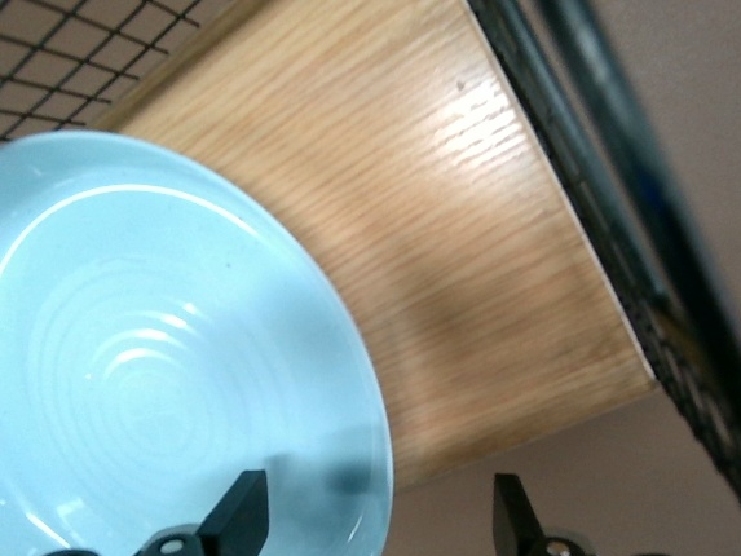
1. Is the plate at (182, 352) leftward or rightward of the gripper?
For the plate at (182, 352), it's left.
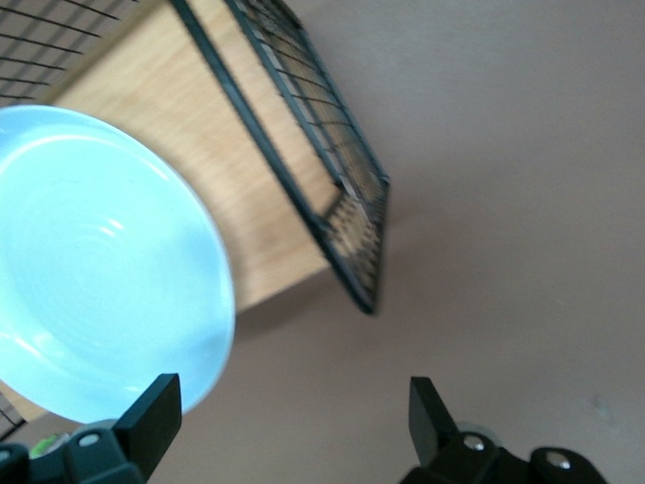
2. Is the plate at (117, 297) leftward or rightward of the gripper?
For the plate at (117, 297), it's left.
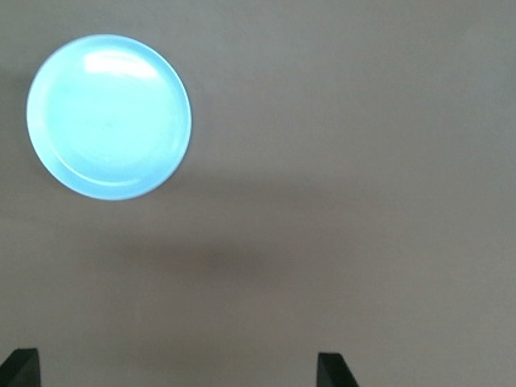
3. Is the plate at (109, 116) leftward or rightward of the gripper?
For the plate at (109, 116), it's left.
